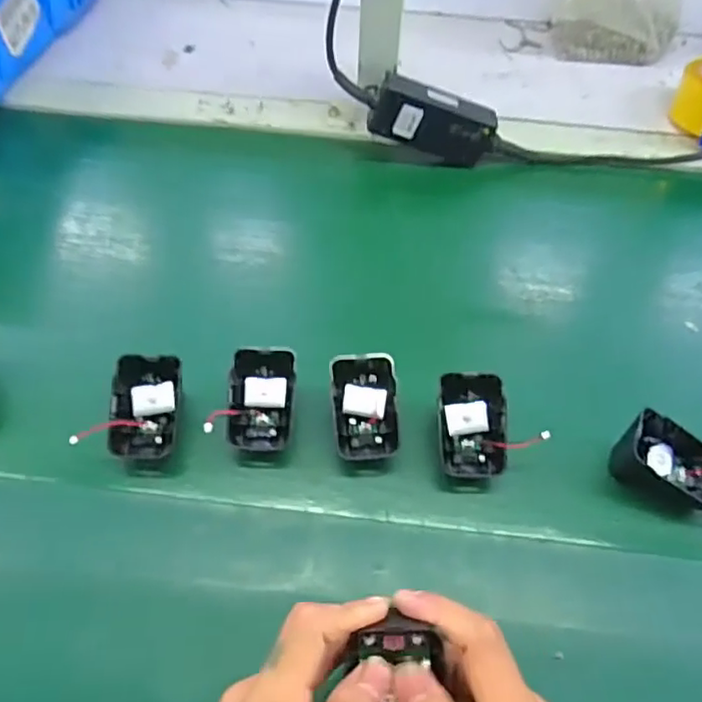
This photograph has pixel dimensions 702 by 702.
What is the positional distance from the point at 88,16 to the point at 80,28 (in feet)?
0.104

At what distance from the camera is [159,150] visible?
73.0 centimetres

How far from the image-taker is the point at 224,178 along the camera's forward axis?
0.766 meters

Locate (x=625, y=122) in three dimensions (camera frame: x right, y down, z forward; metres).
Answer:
(0.298, -0.248, 0.676)

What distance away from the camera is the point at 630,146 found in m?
0.645

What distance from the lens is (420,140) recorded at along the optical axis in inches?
23.43

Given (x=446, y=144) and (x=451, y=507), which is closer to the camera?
(x=451, y=507)

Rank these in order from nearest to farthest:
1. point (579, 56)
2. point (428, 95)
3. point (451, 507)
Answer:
1. point (451, 507)
2. point (428, 95)
3. point (579, 56)

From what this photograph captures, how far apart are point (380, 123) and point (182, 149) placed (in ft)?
0.921

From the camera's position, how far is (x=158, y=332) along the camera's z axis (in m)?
0.814

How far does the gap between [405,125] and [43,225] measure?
0.424 metres

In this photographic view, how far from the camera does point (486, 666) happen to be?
0.868 ft

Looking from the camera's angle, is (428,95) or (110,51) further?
(110,51)

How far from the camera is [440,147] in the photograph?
0.602 m

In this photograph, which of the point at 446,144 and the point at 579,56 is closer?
the point at 446,144

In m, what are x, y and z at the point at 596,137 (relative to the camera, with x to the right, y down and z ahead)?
(0.260, -0.225, 0.658)

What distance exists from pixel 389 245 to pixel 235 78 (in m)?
0.272

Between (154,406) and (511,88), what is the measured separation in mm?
523

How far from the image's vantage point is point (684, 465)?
0.415m

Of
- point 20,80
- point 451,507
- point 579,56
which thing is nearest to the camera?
point 451,507

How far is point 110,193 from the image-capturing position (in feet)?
2.399

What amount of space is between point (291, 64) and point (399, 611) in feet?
2.165

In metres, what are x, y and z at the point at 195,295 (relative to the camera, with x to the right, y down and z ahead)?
(-0.202, -0.072, 0.809)
